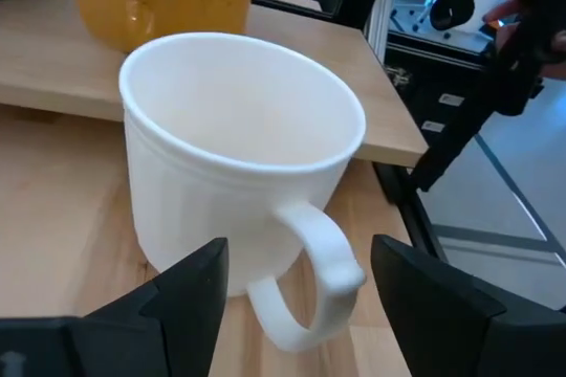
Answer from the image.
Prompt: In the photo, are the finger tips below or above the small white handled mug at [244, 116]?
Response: below

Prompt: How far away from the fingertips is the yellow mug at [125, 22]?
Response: about 5.4 inches

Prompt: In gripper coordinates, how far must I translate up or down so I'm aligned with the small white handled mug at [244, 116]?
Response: up 1.4 inches

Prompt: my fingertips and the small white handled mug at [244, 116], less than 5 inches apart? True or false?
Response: true

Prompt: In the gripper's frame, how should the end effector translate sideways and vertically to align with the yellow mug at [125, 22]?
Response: left 3.1 inches, then up 3.0 inches

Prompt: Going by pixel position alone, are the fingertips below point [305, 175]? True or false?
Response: true

